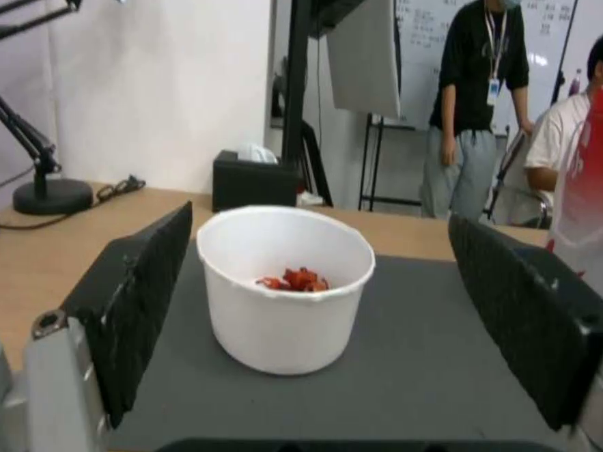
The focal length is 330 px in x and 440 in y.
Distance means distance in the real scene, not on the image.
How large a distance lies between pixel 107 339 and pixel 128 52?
0.885 meters

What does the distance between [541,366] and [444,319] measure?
0.465m

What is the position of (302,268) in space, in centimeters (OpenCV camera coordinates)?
(0.1, 5.0, 52.7)

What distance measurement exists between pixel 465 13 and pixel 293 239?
2.143 metres

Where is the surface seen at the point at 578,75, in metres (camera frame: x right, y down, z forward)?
(2.369, -0.965, 2.859)

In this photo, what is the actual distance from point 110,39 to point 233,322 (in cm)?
71.4

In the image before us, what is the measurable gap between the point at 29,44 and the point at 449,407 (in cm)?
100.9

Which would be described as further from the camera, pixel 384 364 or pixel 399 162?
pixel 399 162

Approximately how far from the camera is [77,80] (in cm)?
80.4

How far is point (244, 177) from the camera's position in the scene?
2.497ft

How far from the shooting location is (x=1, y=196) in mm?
826

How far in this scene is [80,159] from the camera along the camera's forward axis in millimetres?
849

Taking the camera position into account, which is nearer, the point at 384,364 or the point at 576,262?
the point at 384,364

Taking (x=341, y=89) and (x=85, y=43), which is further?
(x=341, y=89)

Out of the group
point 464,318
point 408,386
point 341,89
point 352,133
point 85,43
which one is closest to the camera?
point 408,386

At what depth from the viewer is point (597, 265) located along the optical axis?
0.490m

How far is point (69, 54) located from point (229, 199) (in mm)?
481

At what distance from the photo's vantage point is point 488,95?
2.141 meters

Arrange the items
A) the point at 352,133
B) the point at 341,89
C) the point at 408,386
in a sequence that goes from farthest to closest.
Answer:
the point at 352,133 → the point at 341,89 → the point at 408,386

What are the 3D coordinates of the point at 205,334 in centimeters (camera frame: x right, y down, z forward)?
(-12.4, 10.5, 42.5)

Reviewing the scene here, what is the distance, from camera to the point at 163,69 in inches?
31.98

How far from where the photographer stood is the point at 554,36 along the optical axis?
280.7cm

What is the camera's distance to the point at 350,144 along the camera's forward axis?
3027 millimetres
